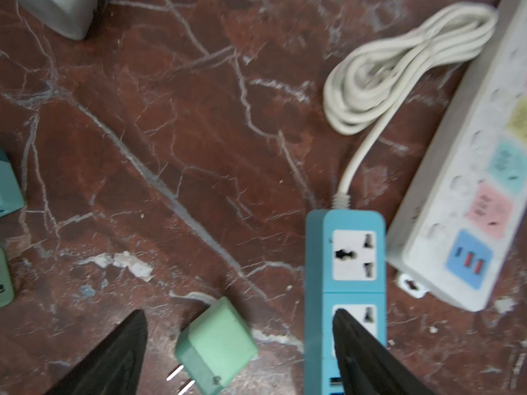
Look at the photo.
[request] Leave the leftmost of the two items and take the other. Which one gets taken, the blue power strip or the pale green cube plug?
[a] the pale green cube plug [b] the blue power strip
[reply] b
[request] If x runs from the photo's left edge rightward, is the blue power strip's x minus the pale green cube plug's x negative?
[a] no [b] yes
[reply] a
